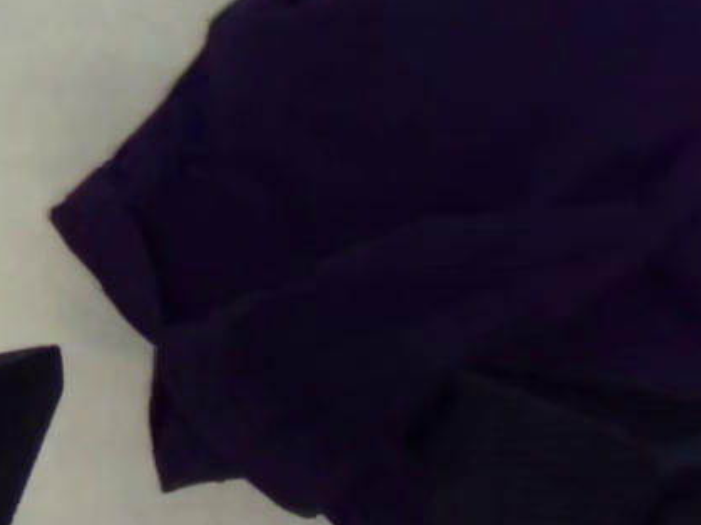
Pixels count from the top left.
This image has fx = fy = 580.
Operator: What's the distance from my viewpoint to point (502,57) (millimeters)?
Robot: 138 mm.
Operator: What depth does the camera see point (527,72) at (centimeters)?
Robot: 13.8 cm.
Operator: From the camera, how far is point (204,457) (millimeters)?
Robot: 146 mm.
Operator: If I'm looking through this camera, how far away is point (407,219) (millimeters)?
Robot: 135 mm.
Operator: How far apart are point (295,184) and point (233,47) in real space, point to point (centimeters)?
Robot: 4.0 cm.
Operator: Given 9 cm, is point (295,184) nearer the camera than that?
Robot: No.
